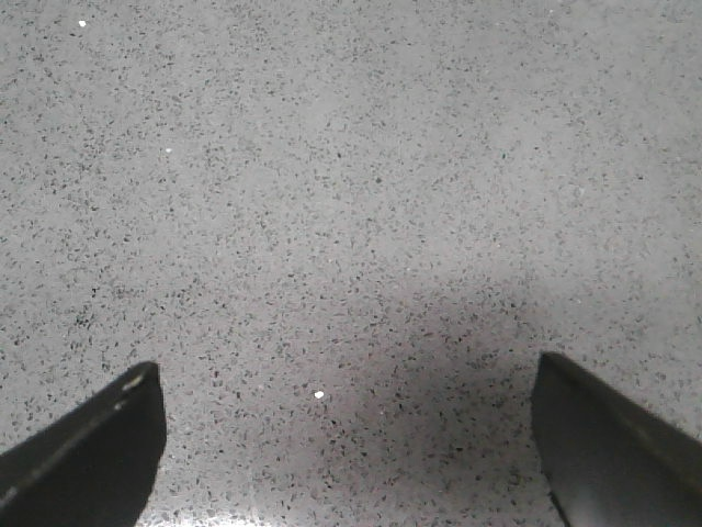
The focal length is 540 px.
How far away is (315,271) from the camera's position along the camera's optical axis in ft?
0.928

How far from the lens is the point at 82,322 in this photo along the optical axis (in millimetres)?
270

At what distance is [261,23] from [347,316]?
0.630ft

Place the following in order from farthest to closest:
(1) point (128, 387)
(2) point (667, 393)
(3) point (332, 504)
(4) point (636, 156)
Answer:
1. (4) point (636, 156)
2. (2) point (667, 393)
3. (3) point (332, 504)
4. (1) point (128, 387)

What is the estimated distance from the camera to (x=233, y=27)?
1.098 feet

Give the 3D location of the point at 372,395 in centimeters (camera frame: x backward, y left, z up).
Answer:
(-26.2, -1.2, -7.0)

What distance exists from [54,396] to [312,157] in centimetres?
17.6

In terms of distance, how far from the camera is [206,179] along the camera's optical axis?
299 mm

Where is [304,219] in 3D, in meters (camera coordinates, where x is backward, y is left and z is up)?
(-0.293, 0.024, 0.017)

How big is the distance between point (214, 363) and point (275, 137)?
13.0cm

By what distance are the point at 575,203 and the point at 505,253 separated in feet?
0.169

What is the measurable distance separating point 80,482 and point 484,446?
0.693 feet

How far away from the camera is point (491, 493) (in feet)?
0.819

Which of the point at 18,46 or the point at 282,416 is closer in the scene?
the point at 282,416

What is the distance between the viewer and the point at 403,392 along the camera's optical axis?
10.37 inches

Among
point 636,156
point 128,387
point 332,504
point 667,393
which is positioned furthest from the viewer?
point 636,156

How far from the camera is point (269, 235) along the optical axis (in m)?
0.289

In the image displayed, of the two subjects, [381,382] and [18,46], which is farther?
[18,46]

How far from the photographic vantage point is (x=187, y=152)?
30.4cm

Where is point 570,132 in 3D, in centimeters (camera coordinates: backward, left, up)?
(-31.8, -13.0, 6.9)

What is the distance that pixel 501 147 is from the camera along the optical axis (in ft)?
1.026

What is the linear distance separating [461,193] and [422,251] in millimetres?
42

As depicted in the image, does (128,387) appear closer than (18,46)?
Yes
